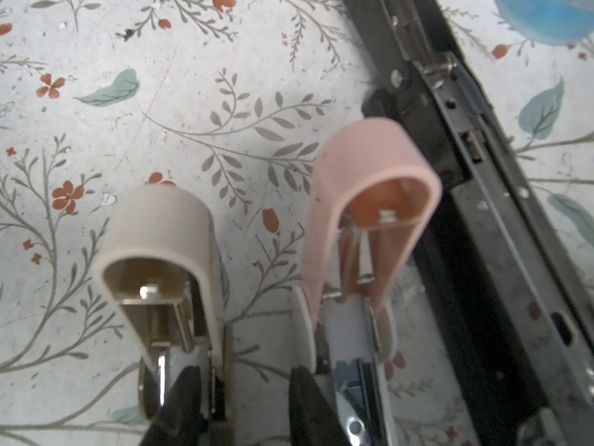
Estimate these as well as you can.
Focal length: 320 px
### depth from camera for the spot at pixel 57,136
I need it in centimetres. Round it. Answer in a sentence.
The camera sees the spot at pixel 57,136 at a depth of 12cm.

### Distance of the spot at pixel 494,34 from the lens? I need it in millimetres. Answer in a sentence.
From the viewpoint of this photo, the spot at pixel 494,34 is 161mm away.

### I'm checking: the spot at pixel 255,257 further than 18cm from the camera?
no

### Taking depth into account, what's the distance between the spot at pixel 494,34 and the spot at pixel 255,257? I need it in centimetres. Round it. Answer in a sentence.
Going straight from the spot at pixel 494,34 to the spot at pixel 255,257 covers 15cm.

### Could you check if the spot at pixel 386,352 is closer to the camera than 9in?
yes

